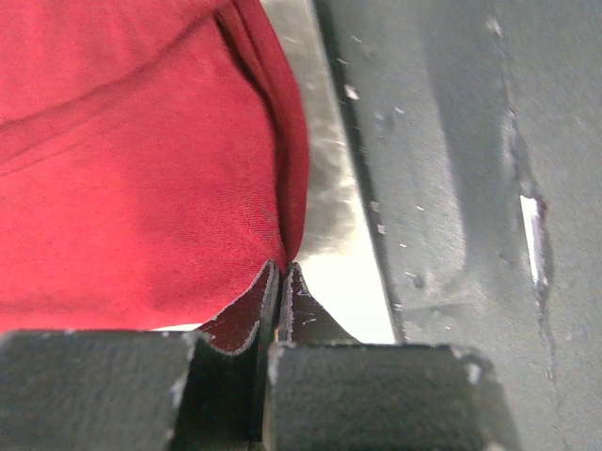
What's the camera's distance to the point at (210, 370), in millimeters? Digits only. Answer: 44
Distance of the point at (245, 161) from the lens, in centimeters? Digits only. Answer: 17.7
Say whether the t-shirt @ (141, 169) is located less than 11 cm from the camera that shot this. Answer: No.
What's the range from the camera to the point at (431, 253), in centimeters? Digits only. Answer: 16.9
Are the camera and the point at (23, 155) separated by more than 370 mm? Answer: No.
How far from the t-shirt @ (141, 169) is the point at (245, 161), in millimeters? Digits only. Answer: 58
